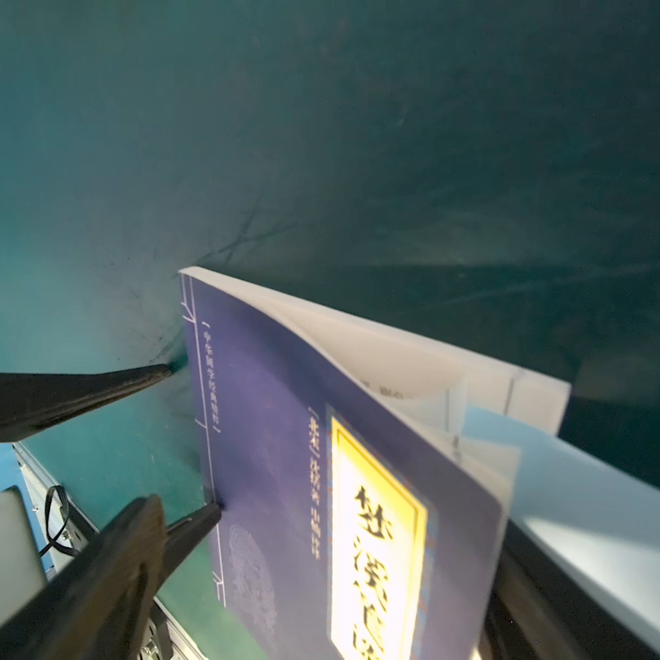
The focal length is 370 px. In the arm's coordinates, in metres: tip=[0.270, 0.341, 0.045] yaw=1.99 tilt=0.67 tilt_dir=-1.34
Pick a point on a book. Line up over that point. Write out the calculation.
Book: pixel (365, 500)
Spot straight below the gripper: (344, 477)
Gap right in the picture ≈ 0.008 m
Gap up in the picture ≈ -0.002 m
Picture right, in the arm's axes = (cos(yaw), sin(yaw)) = (cos(1.99), sin(1.99)) = (-0.407, 0.913)
Picture up, in the arm's axes = (-sin(yaw), cos(yaw)) = (-0.913, -0.407)
Move = gap right × picture right + gap up × picture up = 0.008 × (-0.407, 0.913) + (-0.002) × (-0.913, -0.407) = (-0.001, 0.008) m
New position = tip + move = (0.270, 0.341) + (-0.001, 0.008) = (0.269, 0.349) m
Distance to move = √((-0.001)² + 0.008²) = 0.008 m
Already lined up (within 0.02 m)? 0.008 < 0.02, so yes
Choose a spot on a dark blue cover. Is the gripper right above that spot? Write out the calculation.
Dark blue cover: pixel (266, 383)
Spot straight below the gripper: (344, 477)
Gap right in the picture ≈ -0.037 m
Gap up in the picture ≈ 0.014 m
Picture right, in the arm's axes = (cos(yaw), sin(yaw)) = (cos(1.99), sin(1.99)) = (-0.407, 0.913)
Picture up, in the arm's axes = (-sin(yaw), cos(yaw)) = (-0.913, -0.407)
Move = gap right × picture right + gap up × picture up = -0.037 × (-0.407, 0.913) + 0.014 × (-0.913, -0.407) = (0.002, -0.039) m
New position = tip + move = (0.270, 0.341) + (0.002, -0.039) = (0.272, 0.302) m
Distance to move = √(0.002² + (-0.039)²) = 0.039 m
Lined up (within 0.02 m)? 0.039 ≥ 0.02, so no
